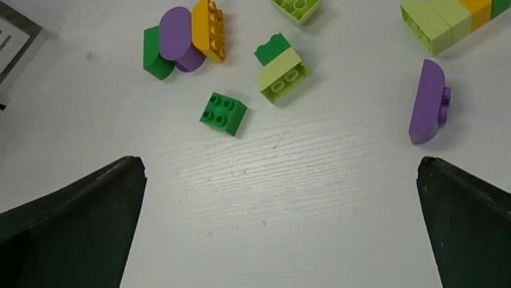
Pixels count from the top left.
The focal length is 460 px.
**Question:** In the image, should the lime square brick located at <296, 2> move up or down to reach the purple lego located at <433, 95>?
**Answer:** down

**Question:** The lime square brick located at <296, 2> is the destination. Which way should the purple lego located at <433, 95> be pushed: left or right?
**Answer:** left

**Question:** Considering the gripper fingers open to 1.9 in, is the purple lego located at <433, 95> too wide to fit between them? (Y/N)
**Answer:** N

